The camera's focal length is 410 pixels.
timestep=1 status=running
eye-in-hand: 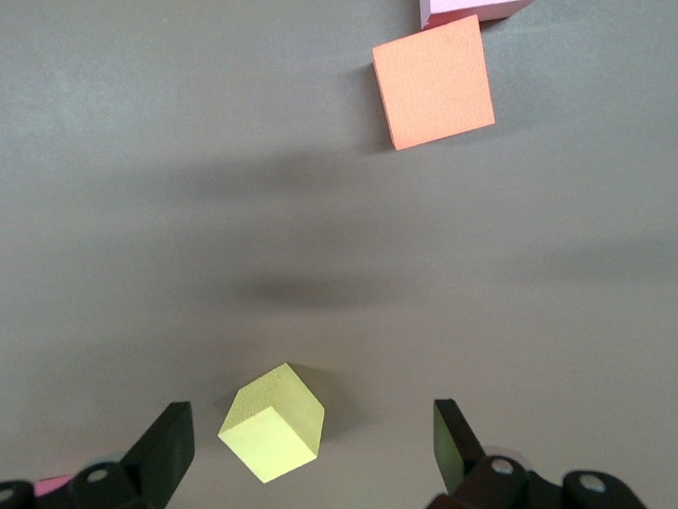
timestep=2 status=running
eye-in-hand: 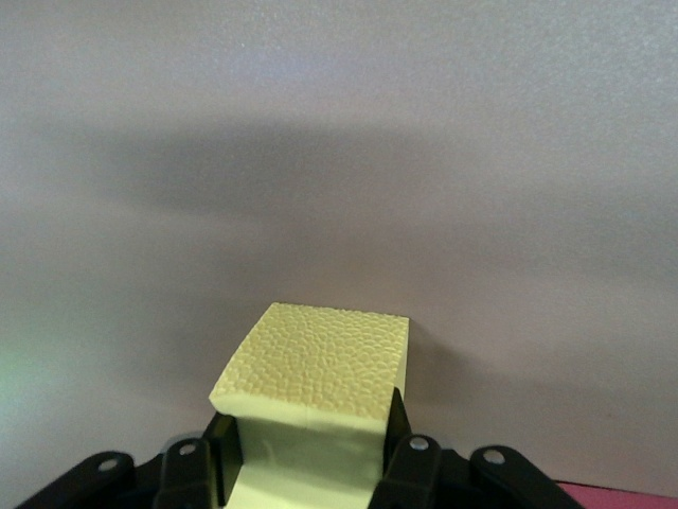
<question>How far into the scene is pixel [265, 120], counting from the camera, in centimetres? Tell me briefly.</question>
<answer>15.7 cm from the camera.</answer>
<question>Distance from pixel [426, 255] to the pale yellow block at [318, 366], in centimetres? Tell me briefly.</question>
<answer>About 5.9 cm apart.</answer>
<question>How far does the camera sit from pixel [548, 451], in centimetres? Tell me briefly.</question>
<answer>Roughly 17.6 cm.</answer>
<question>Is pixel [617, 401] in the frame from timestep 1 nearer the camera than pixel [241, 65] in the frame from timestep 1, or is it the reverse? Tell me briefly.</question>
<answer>It looks like pixel [241, 65] in the frame from timestep 1 is nearer.</answer>
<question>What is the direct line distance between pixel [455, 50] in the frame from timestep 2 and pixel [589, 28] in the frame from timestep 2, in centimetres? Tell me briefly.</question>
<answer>Just about 3.8 cm.</answer>
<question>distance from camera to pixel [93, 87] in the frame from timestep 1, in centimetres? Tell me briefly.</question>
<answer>31.0 cm or so.</answer>
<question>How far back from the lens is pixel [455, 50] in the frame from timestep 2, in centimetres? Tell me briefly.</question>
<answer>13.2 cm from the camera.</answer>
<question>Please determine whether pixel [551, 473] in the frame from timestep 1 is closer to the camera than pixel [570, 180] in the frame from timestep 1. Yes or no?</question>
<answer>No.</answer>
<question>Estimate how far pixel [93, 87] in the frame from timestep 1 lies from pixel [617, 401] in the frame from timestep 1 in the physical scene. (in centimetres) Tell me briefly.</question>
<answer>The distance is about 51.0 cm.</answer>
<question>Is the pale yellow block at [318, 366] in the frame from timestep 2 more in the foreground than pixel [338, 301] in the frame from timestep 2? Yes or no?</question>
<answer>Yes.</answer>
